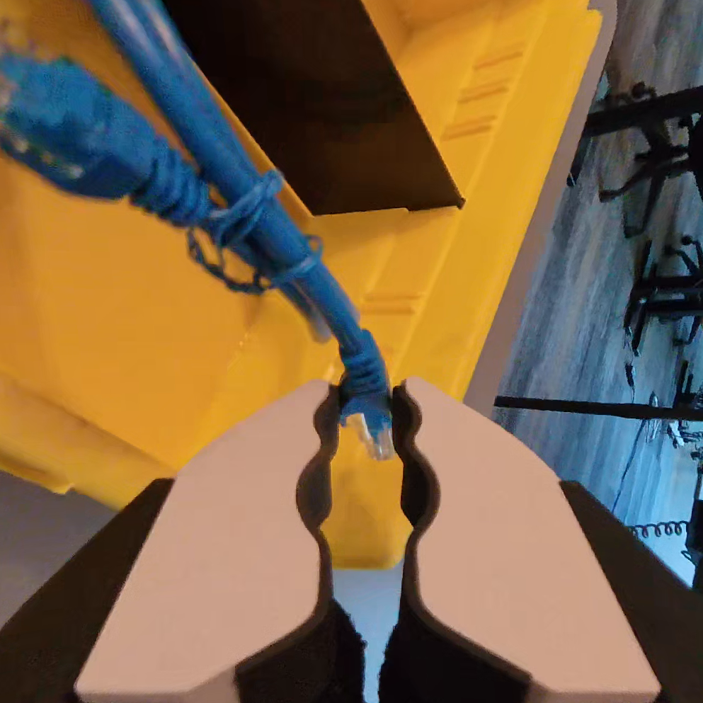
Along the camera's viewing axis, pixel x=467, y=184 is 9.0 inches out.
From the viewpoint of this photo, pixel x=338, y=254 is 9.4 inches away.
The camera sees pixel x=145, y=340 at a depth of 8.2 inches.
In camera coordinates, pixel x=484, y=308 has a depth of 7.5 inches.
Going straight from pixel x=145, y=340 to pixel x=674, y=579 covers 7.1 inches.
